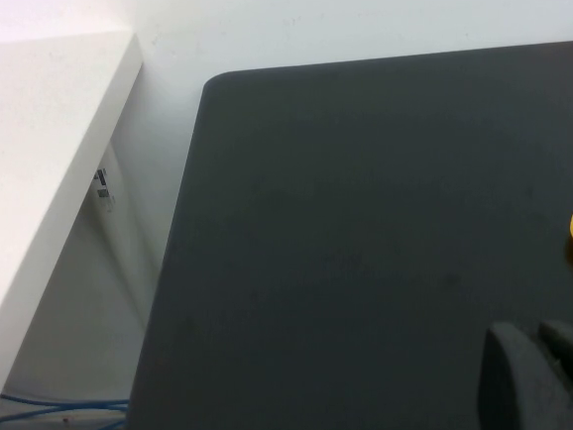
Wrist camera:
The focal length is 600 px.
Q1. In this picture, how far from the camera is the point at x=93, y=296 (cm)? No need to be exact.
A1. about 90 cm

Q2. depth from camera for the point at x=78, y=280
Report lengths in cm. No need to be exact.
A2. about 88 cm

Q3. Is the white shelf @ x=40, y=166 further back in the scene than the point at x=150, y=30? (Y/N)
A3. N

